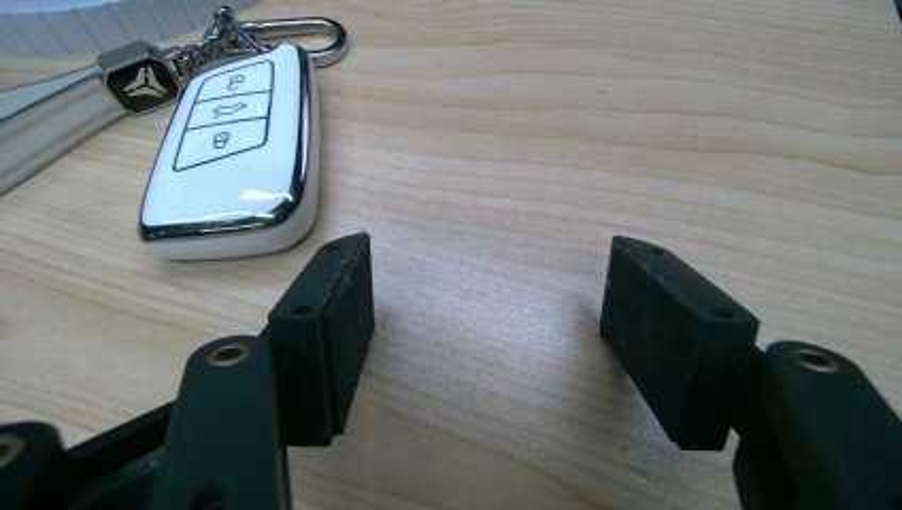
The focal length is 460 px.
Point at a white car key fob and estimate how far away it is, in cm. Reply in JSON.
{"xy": [232, 185], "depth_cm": 10.7}
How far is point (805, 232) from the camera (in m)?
0.12
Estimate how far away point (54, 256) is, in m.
0.12
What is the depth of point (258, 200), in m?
0.10
